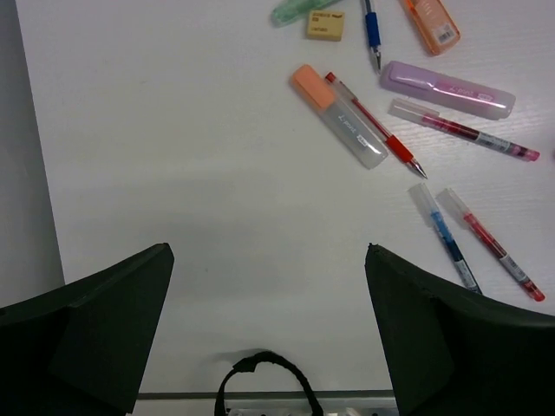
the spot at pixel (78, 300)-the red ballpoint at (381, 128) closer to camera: The spot at pixel (78, 300).
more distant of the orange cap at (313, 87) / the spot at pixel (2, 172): The spot at pixel (2, 172).
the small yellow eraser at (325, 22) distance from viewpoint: 31 cm.
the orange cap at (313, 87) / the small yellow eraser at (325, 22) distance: 6 cm.
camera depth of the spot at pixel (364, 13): 31 cm.
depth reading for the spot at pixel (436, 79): 30 cm.
